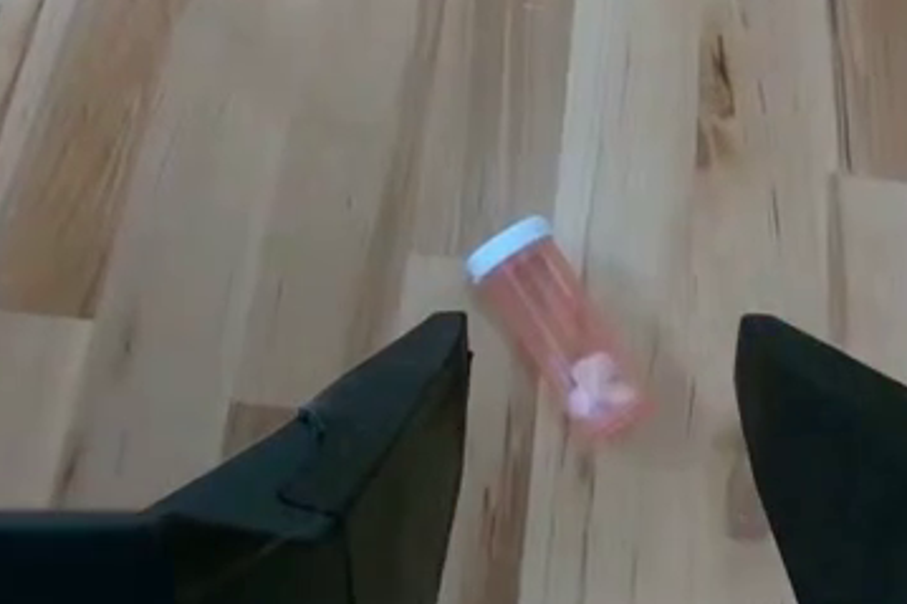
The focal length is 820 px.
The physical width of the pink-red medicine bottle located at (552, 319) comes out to 2.5 centimeters.
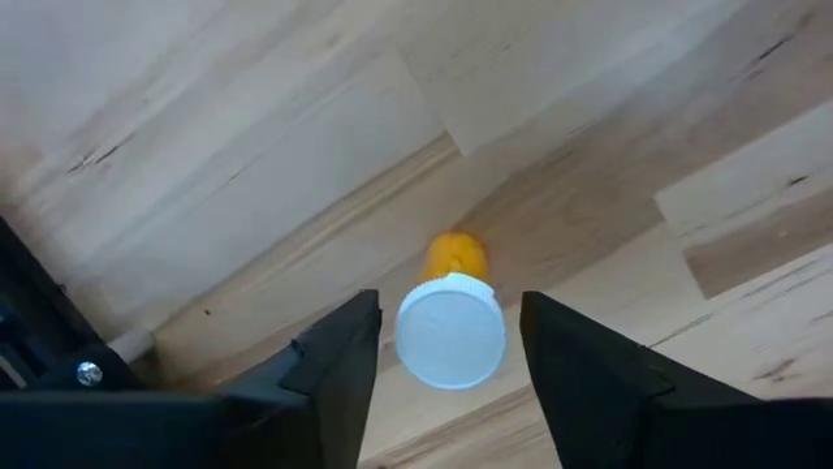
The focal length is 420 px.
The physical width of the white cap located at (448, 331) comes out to 2.5 centimeters.
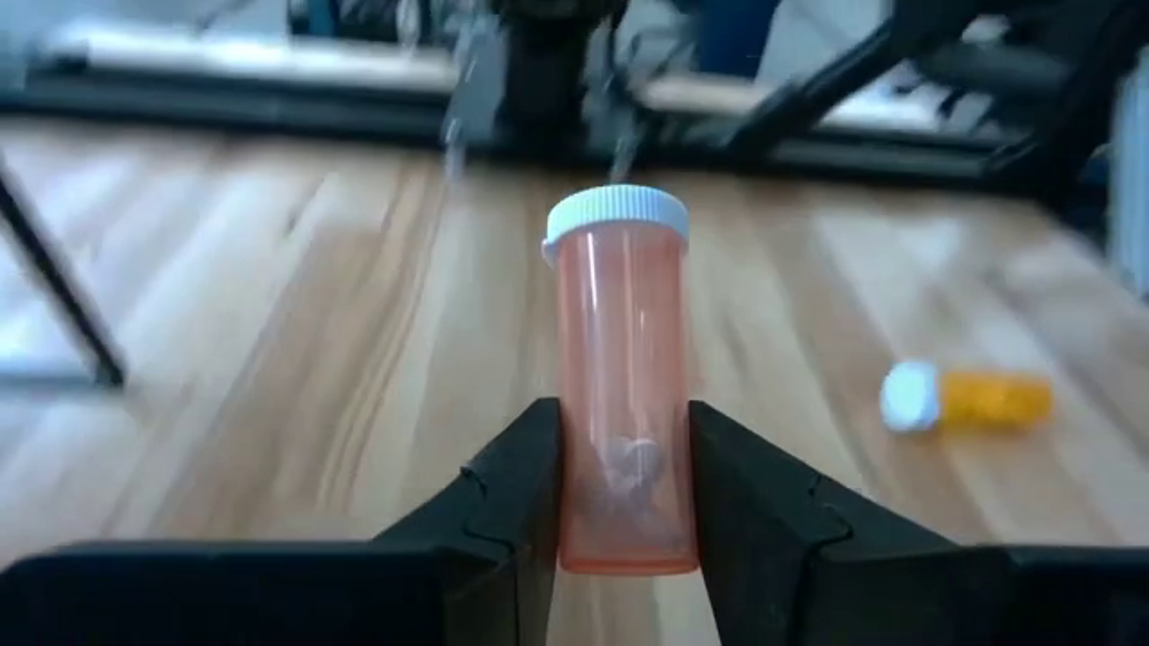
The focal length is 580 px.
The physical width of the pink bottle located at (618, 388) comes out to 2.1 centimeters.
